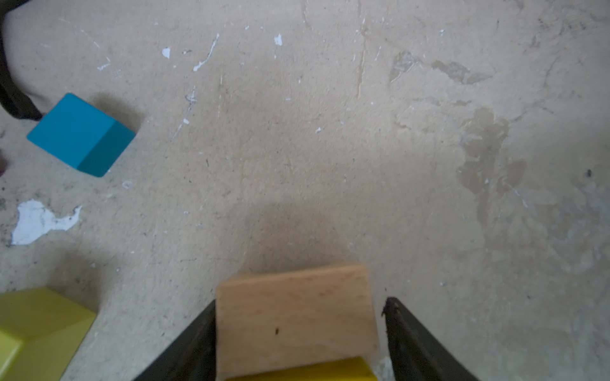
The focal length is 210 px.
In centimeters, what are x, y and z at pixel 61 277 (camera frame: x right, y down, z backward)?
(-11.7, 4.0, -10.3)

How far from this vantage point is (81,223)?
10.9 centimetres

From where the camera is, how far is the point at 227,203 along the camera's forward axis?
117 millimetres

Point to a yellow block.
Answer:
(307, 370)

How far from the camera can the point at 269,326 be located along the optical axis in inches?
3.03

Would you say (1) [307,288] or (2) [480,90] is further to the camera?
(2) [480,90]

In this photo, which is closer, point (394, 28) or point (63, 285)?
point (63, 285)

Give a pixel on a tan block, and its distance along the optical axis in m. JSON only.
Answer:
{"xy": [296, 313], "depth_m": 0.078}

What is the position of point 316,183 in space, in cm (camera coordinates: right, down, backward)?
(0.7, -0.3, -12.4)

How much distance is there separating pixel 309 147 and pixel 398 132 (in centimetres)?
5.7

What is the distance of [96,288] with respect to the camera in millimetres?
103

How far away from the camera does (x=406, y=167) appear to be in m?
0.130

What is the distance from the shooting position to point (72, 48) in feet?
0.432

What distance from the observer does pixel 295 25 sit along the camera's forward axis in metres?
0.149

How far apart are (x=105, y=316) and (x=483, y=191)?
212 mm

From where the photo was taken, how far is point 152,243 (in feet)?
0.360

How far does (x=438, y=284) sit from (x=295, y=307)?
0.277 ft

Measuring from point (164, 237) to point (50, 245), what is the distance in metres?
0.054

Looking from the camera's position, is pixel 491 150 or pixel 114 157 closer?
pixel 114 157
